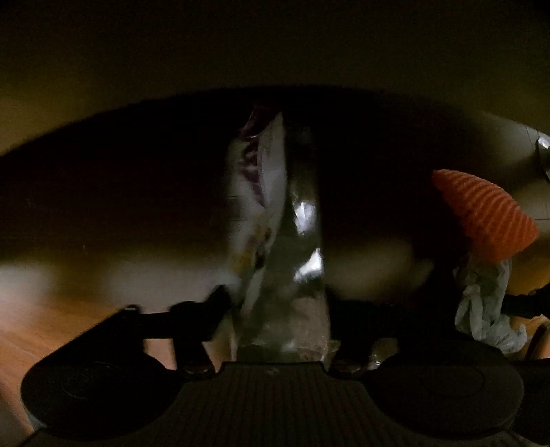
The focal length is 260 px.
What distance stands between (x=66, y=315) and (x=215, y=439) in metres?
0.228

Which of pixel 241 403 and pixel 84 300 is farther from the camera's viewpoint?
pixel 84 300

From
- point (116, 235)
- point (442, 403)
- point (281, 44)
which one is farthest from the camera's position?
point (116, 235)

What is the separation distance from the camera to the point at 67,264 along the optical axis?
17.5 centimetres

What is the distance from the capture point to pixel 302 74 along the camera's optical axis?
14.7cm

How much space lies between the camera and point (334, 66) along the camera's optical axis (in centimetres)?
14.6

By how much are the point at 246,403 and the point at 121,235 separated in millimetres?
166

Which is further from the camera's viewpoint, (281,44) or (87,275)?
(87,275)

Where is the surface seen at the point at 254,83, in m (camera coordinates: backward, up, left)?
(-0.149, 0.096, 0.012)

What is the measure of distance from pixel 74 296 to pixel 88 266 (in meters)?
0.038

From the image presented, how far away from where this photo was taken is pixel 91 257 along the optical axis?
0.173 m

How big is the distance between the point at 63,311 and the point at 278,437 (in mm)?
241

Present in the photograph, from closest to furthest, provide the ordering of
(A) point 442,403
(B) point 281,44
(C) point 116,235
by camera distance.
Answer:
(A) point 442,403, (B) point 281,44, (C) point 116,235

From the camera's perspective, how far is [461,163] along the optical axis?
15.0cm

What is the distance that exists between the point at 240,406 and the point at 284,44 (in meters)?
0.193

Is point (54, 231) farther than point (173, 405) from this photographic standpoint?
Yes

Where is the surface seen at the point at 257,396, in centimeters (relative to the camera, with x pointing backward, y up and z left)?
(-5.3, -4.1, 0.4)

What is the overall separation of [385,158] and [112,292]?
0.225m

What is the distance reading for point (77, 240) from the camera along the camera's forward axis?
0.569ft

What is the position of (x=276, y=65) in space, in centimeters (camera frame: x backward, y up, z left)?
(-14.6, 11.0, -0.3)

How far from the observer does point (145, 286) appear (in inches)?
6.77

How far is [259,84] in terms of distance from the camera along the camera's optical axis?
149 millimetres

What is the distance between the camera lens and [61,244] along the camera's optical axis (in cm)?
17.5
